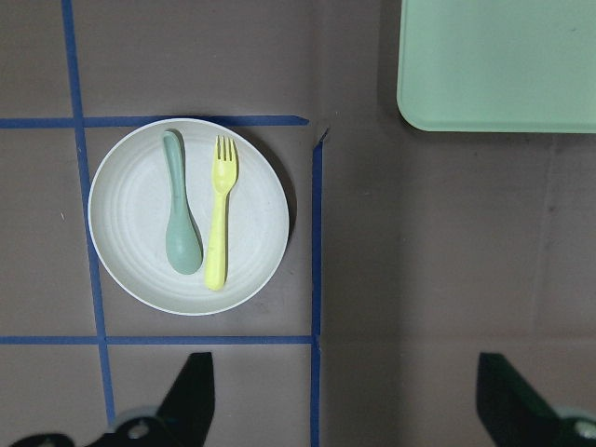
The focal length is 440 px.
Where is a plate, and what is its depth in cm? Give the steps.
Pixel: (128, 196)
Edge pixels: (115, 144), (260, 289)
Size in pixels = sqrt((260 - 115)^2 + (289 - 144)^2) = 205 px
Actual size ≈ 20.1 cm
Depth = focal length * actual size / size in pixels = 440 * 20.1 / 205 = 43.1 cm
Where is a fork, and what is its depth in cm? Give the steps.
Pixel: (224, 171)
Edge pixels: (212, 288), (228, 137)
Size in pixels = sqrt((228 - 212)^2 + (288 - 137)^2) = 152 px
Actual size ≈ 16.0 cm
Depth = focal length * actual size / size in pixels = 440 * 16.0 / 152 = 46.3 cm
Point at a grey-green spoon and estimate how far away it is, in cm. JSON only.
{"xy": [182, 246], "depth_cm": 45.7}
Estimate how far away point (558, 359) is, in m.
0.498
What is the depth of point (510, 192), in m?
0.453
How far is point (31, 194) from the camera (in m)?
0.453
